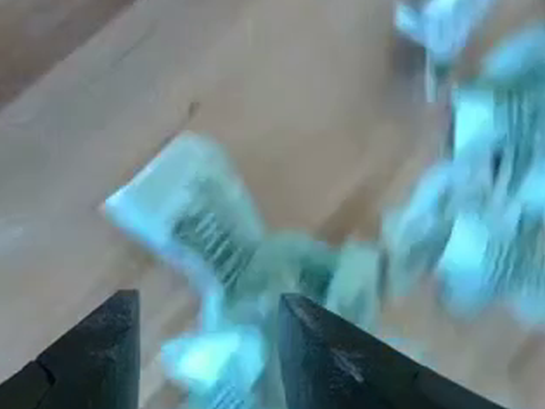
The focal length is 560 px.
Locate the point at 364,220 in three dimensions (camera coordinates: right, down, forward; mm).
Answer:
(30, 6, 197)

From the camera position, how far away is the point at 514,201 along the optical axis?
23.0 centimetres

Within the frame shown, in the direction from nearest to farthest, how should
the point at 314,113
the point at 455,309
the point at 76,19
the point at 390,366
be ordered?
1. the point at 390,366
2. the point at 76,19
3. the point at 314,113
4. the point at 455,309

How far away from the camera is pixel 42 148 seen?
12.6 cm

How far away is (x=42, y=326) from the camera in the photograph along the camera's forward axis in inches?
5.23

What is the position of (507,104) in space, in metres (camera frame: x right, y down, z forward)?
(0.080, -0.034, 0.215)

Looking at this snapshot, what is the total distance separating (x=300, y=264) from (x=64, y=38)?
9.2cm

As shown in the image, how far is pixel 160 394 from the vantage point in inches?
6.26

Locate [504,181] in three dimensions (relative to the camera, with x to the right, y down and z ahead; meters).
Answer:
(0.085, -0.008, 0.229)

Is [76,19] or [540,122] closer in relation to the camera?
[76,19]

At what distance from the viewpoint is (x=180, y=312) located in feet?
0.52

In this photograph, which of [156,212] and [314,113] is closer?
[156,212]

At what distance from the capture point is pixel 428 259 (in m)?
0.22

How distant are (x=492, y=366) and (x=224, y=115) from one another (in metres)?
0.18

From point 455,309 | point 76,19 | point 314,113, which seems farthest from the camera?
point 455,309

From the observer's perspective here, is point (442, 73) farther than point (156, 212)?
Yes

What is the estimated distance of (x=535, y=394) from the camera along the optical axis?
293 millimetres

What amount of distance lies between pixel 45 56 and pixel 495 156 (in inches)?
6.55

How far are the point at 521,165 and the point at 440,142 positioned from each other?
4.1 cm

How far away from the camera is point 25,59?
0.12 m

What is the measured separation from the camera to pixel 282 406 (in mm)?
180

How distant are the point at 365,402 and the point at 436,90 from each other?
0.14 m

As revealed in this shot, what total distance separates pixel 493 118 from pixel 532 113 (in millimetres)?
17
